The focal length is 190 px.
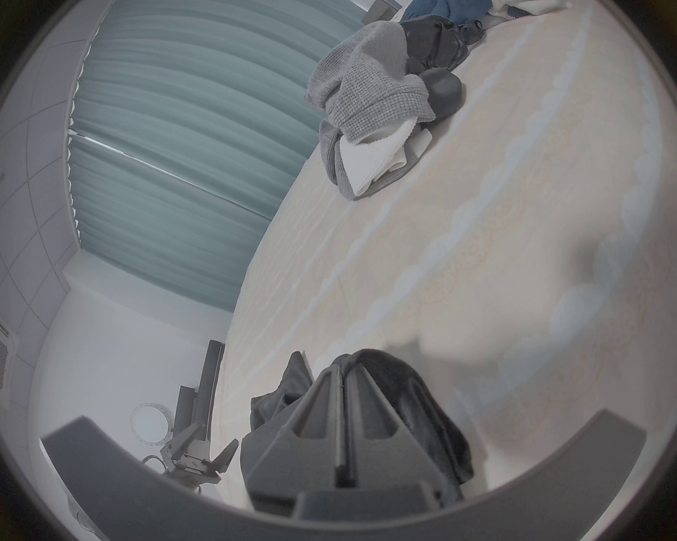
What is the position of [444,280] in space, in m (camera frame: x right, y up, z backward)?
(0.059, -0.005, -0.097)

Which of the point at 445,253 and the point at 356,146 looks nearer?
the point at 445,253

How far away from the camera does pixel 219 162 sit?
3.697 ft

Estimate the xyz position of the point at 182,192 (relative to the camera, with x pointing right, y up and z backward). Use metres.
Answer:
(-1.284, 0.640, -1.198)

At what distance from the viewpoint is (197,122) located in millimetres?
883

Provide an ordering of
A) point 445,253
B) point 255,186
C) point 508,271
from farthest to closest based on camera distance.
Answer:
point 255,186, point 445,253, point 508,271

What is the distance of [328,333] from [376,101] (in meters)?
0.204

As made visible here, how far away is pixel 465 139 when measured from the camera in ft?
0.360

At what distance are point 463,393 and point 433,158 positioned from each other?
0.167m

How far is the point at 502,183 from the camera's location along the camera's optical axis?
3.15 inches

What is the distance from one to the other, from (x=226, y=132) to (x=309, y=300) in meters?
1.448

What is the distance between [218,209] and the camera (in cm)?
137.5

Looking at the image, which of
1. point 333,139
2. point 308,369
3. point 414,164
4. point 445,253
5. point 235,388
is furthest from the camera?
point 235,388

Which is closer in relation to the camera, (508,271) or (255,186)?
(508,271)

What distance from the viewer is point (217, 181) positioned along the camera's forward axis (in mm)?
1219

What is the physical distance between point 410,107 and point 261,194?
148.5 cm

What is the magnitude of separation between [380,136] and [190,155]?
1613 mm

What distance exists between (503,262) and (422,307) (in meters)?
0.050

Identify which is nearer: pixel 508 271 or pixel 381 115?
pixel 508 271

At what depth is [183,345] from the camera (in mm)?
1863

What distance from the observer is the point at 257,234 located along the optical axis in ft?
5.234

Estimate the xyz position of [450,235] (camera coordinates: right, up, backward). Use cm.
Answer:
(6.8, 2.1, -10.2)

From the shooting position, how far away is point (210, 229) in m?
1.486
